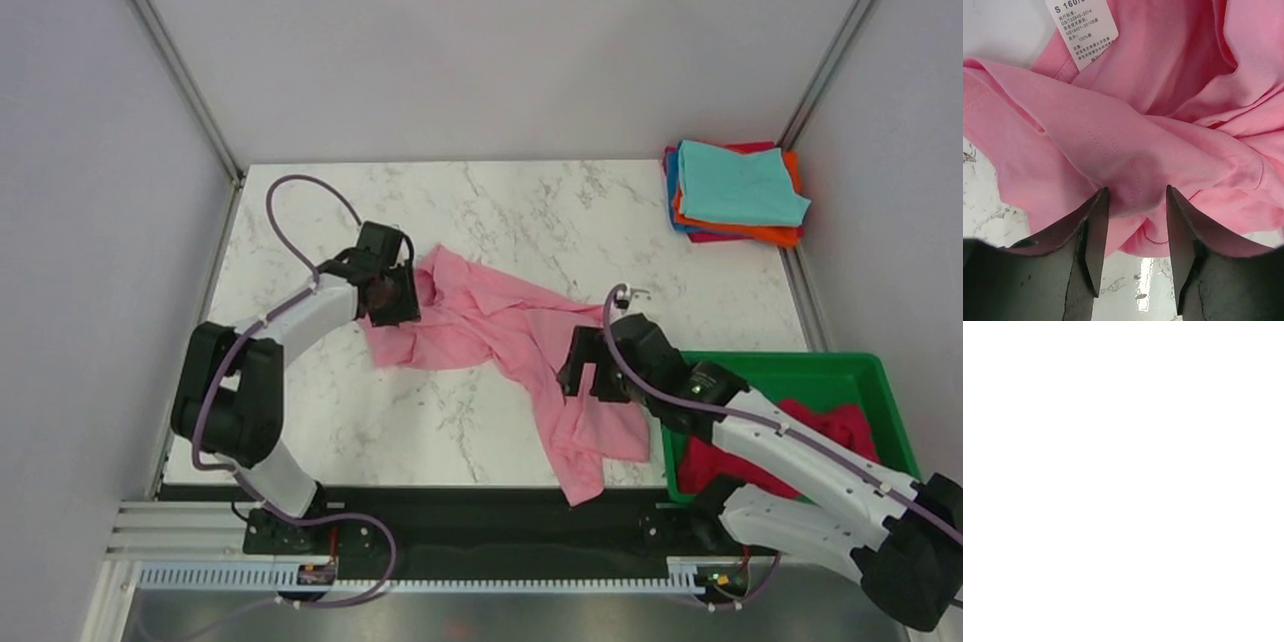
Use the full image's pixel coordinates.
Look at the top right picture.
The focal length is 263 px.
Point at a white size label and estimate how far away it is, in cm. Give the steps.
Position in the image: (1082, 30)
Endpoints: (1062, 36), (1109, 12)
Apparent span = √((1109 - 1062)² + (36 - 12)²) = 53 px
Physical span ≈ 3.1 cm
Depth = focal length × physical span / apparent span = 263 × 3.1 / 53 = 15.4 cm
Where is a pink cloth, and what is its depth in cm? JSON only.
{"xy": [1189, 100], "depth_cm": 16.1}
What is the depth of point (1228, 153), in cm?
16.0
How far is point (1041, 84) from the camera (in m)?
0.138
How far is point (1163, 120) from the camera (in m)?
0.155
